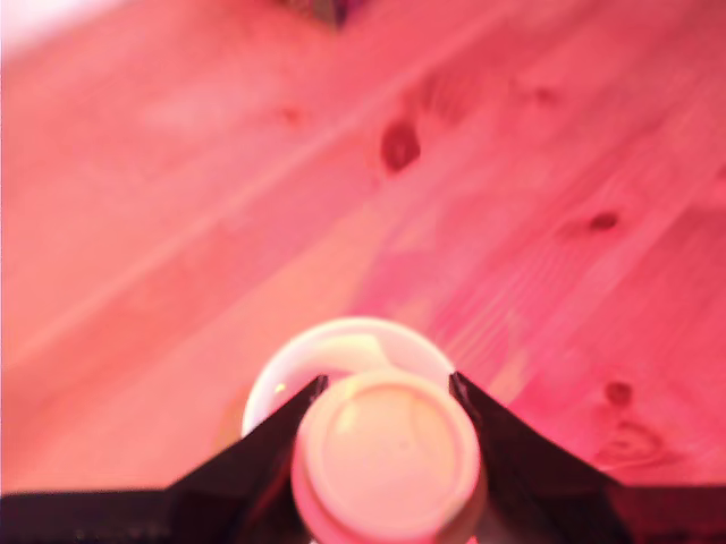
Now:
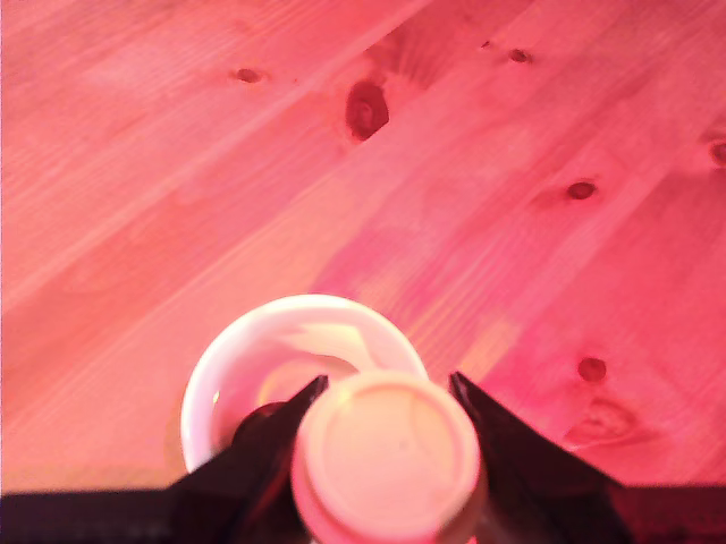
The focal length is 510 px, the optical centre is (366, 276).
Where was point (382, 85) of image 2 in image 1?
[414, 123]
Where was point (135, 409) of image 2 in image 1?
[186, 422]
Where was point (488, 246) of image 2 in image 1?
[516, 273]
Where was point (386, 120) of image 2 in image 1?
[418, 155]
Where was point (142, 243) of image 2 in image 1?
[193, 267]
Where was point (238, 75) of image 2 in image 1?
[281, 114]
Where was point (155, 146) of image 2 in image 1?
[206, 178]
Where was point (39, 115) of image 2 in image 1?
[100, 149]
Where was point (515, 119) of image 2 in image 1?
[540, 154]
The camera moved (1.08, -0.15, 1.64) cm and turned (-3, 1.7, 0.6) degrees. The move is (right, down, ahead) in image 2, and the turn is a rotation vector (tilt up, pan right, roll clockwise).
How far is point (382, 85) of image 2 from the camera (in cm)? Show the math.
In image 1: (414, 123)
Lens distortion: small
Corrected for the turn = (414, 123) rotated by (3, -1.7, -0.6) degrees = (398, 93)
Disparity in x = 398 − 382 = 16 px
Pixels from centre = 398 − 366 = 32 px
Depth = (focal length × move right − pixels from centre × move ahead) / disparity = (510 × 1.08 − 32 × 1.64) / 16 = (550.8 − 52.48) / 16 = 498.32 / 16 = 31.1 cm
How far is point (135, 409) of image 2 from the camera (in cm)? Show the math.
In image 1: (186, 422)
Lens distortion: small
Corrected for the turn = (186, 422) rotated by (3, -1.7, -0.6) degrees = (173, 397)
Disparity in x = 173 − 135 = 38 px
Pixels from centre = 173 − 366 = -193 px
Depth = (focal length × move right − pixels from centre × move ahead) / disparity = (510 × 1.08 − (-193) × 1.64) / 38 = (550.8 − (-316.52)) / 38 = 867.32 / 38 = 22.8 cm
